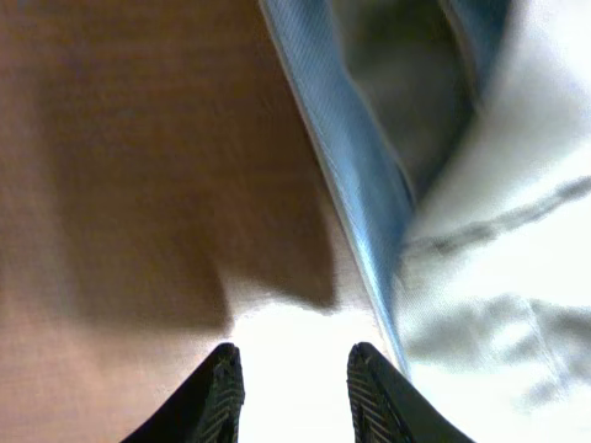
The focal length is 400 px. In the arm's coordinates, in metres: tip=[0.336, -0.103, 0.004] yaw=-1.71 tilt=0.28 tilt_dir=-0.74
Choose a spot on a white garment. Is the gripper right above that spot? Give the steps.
White garment: at (541, 307)
Going straight down, the gripper lands at: (282, 330)
Gap right in the picture ≈ 0.073 m
Gap up in the picture ≈ 0.006 m
Picture right, in the arm's axes = (cos(yaw), sin(yaw)) = (cos(-1.71), sin(-1.71)) = (-0.139, -0.990)
Picture up, in the arm's axes = (-sin(yaw), cos(yaw)) = (0.990, -0.139)
Move = gap right × picture right + gap up × picture up = 0.073 × (-0.139, -0.990) + 0.006 × (0.990, -0.139) = (-0.004, -0.073) m
Goal = tip + move = (0.336, -0.103) + (-0.004, -0.073) = (0.332, -0.176) m
Distance to move = √((-0.004)² + (-0.073)²) = 0.073 m
Lined up (within 0.02 m)? 0.073 ≥ 0.02, so no
